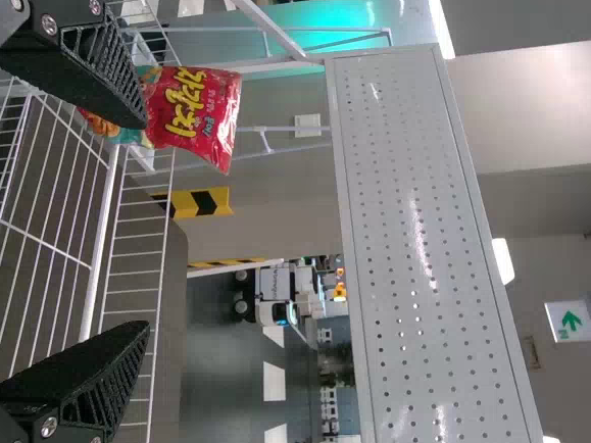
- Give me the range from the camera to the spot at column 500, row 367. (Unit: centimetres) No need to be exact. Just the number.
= 45
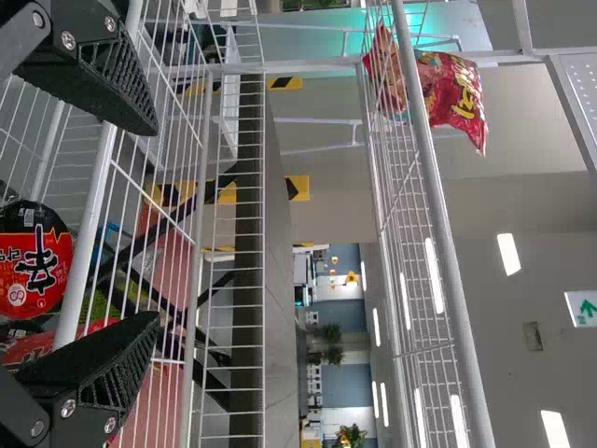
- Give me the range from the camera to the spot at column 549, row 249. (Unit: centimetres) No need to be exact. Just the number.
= 232
